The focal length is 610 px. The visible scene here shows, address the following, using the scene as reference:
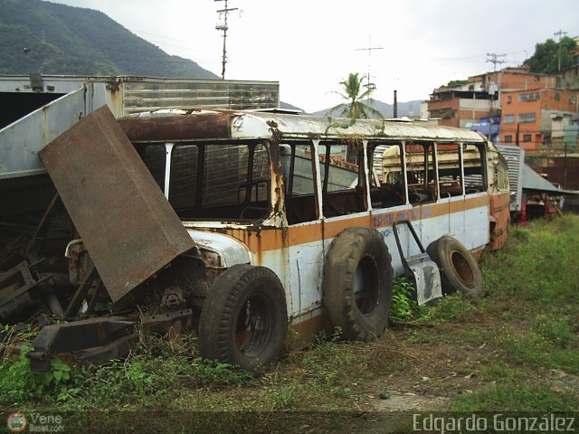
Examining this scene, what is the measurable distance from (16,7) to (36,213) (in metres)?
79.4

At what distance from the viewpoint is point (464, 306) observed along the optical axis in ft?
24.1

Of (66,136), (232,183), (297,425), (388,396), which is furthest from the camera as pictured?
(232,183)

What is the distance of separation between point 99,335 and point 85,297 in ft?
2.63

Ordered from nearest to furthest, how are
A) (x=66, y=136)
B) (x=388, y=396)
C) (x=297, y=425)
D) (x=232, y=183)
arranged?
(x=297, y=425) < (x=388, y=396) < (x=66, y=136) < (x=232, y=183)

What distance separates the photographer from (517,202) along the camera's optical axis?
16859 millimetres

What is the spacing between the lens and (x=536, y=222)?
16.8m

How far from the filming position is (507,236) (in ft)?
40.0

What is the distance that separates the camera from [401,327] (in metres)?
6.75

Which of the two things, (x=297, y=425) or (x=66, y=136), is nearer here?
(x=297, y=425)

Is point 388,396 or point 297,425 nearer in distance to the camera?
point 297,425

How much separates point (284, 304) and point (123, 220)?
4.87 ft

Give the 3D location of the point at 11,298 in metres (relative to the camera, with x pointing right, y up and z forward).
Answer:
(-2.58, -0.76, 5.62)

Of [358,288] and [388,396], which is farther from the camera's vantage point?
[358,288]

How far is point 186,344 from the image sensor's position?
15.1 feet

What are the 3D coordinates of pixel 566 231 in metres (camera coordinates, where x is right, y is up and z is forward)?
(6.89, -0.35, 15.06)

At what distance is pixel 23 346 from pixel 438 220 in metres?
5.86

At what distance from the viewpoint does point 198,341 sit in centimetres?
450

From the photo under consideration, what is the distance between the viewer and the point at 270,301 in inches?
194

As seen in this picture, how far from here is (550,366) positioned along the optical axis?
5184 mm

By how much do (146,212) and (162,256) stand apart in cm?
44

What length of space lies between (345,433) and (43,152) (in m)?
3.64

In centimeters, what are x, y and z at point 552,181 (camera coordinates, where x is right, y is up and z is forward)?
(1096, 149, 2527)
